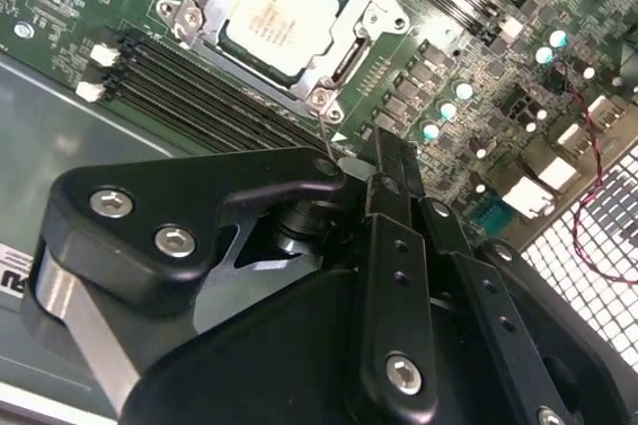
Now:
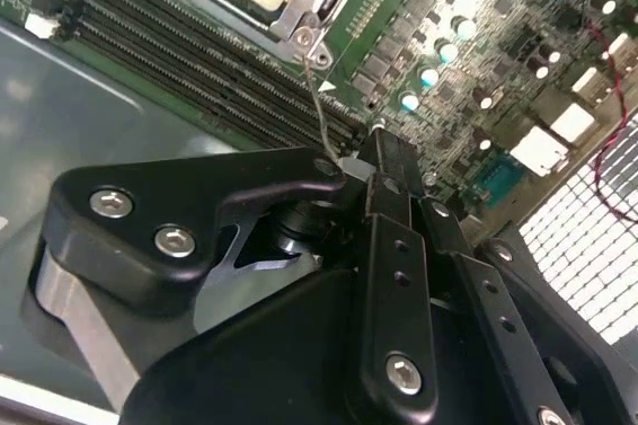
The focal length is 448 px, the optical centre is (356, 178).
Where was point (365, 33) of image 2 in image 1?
[374, 92]
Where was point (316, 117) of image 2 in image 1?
hidden
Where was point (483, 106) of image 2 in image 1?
[478, 156]
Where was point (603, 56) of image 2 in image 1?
[584, 115]
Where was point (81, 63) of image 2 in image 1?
[120, 118]
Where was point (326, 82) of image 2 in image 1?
[338, 134]
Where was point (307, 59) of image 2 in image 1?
[321, 114]
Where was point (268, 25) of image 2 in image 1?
[288, 87]
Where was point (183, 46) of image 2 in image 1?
[211, 104]
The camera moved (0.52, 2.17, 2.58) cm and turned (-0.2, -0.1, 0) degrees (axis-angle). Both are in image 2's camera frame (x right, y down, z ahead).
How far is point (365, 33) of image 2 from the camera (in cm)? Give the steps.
Same point in image 1: (374, 92)
Lens distortion: small
Corrected for the turn = (374, 92) rotated by (0.2, 0.1, 0) degrees = (375, 90)
Disparity in y = 90 − 33 = 57 px
Pixels from centre = 90 − 178 = -88 px
Depth = (focal length × move down − pixels from centre × move ahead) ÷ disparity = (448 × 2.17 − (-88) × 2.58) ÷ 57 = (972.16 − (-227.04)) ÷ 57 = 1199.2 ÷ 57 = 21.0 cm
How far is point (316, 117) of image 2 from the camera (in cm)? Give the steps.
Same point in image 1: hidden, so can't triangulate
Depth ≈ 22.3 cm
